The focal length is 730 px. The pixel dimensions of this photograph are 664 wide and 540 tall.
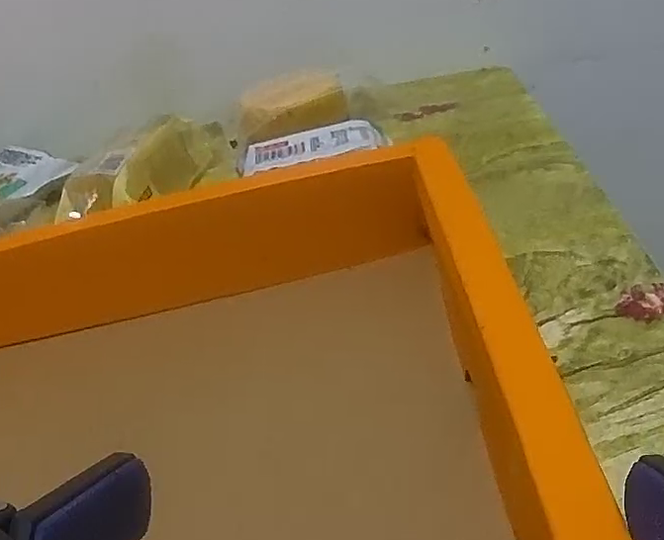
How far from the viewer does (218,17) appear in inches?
21.48

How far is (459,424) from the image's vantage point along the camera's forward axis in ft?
0.780

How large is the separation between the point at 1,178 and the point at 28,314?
212 mm

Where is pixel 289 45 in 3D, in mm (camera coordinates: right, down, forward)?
(-34, -173, 558)

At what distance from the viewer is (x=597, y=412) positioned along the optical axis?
236mm

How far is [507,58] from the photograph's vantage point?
1.839 feet

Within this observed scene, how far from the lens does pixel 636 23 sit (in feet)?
1.771

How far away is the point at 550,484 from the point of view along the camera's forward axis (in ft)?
0.467

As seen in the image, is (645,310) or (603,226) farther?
(603,226)

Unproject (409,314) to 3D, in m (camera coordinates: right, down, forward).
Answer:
(0.031, 0.018, 0.301)

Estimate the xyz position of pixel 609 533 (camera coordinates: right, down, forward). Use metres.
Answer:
(0.052, 0.050, 0.127)

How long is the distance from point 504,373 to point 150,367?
17.8 cm

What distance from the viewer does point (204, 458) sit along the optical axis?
0.838 ft

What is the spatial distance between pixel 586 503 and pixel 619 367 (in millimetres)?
129

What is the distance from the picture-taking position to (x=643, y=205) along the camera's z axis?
0.625m

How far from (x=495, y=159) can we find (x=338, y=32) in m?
0.199

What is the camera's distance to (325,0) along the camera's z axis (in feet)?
1.768

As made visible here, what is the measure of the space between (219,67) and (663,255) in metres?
0.433

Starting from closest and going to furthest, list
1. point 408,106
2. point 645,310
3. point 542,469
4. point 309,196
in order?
point 542,469 → point 645,310 → point 309,196 → point 408,106

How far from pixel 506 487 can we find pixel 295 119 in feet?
1.063

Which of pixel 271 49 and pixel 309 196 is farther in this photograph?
pixel 271 49

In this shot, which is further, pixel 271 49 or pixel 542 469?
pixel 271 49

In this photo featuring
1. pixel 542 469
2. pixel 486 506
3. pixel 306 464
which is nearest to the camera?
pixel 542 469
